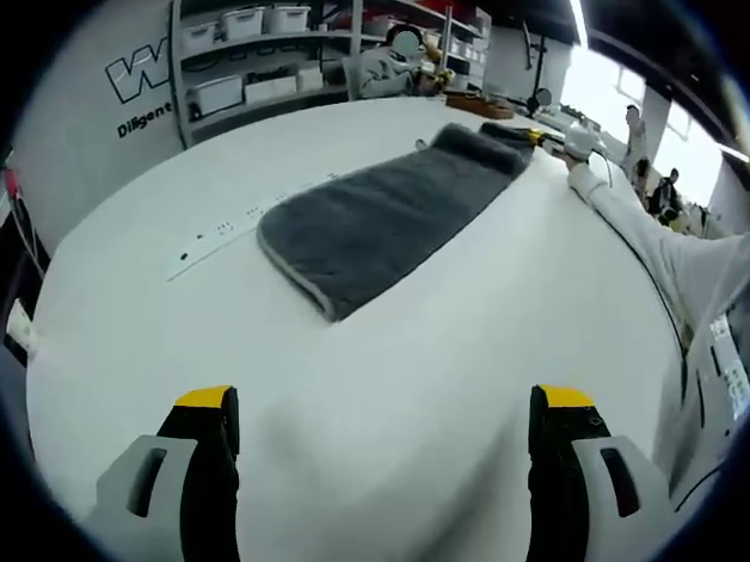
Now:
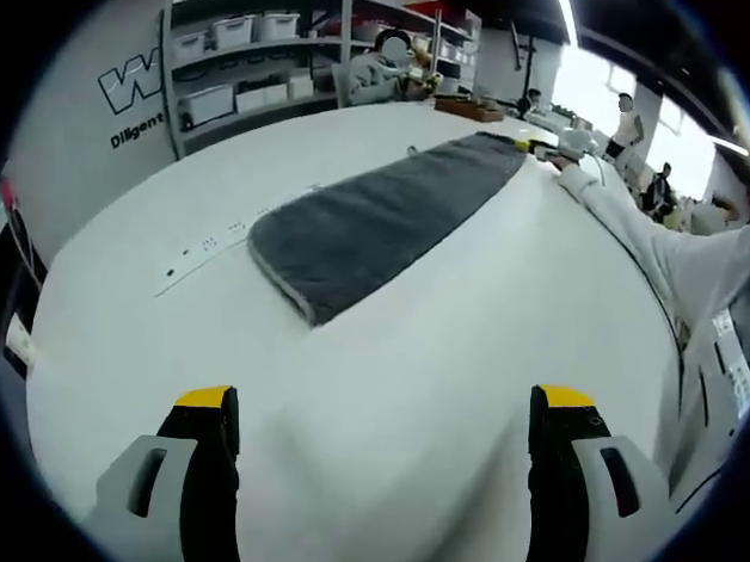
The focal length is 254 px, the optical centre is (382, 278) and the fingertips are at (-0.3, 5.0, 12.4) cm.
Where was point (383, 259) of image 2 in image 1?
[402, 253]
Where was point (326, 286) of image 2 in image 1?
[339, 279]
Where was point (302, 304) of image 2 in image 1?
[321, 299]
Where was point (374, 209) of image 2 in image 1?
[388, 202]
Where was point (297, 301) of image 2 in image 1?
[315, 295]
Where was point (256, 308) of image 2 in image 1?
[269, 301]
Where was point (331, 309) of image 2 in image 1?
[351, 304]
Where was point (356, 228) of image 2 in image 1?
[368, 221]
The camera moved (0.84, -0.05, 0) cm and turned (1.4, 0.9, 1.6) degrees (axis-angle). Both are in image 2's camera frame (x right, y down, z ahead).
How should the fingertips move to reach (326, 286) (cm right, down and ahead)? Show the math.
Match in image 1: (339, 279)
Lens distortion: small
Without the rotation = (339, 279) rotated by (-1.4, -0.9, -1.6) degrees = (335, 286)
Shift in x = 335 - 326 = 9 px, too small to triangulate
Depth by eye ≈ 20.3 cm
Right of the camera = (x - centre x) * depth / focal length = (326 - 382) * 20.3 / 254 = -4.5 cm
Down from the camera = (y - centre y) * depth / focal length = (286 - 278) * 20.3 / 254 = 0.6 cm
Offset = (right, down, depth) - fingertips = (-4.5, 0.6, 20.3) - (-0.3, 5.0, 12.4) = (-4.2, -4.4, 7.9) cm
Between the fingers? no
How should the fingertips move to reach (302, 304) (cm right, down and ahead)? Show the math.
Match in image 1: (321, 299)
Lens distortion: too large to triangulate
Depth by eye ≈ 19.1 cm
Right of the camera ≈ -6.3 cm
Down from the camera ≈ 2.1 cm
Offset = (right, down, depth) - fingertips = (-6.3, 2.1, 19.1) - (-0.3, 5.0, 12.4) = (-6.0, -2.9, 6.7) cm
Between the fingers? no
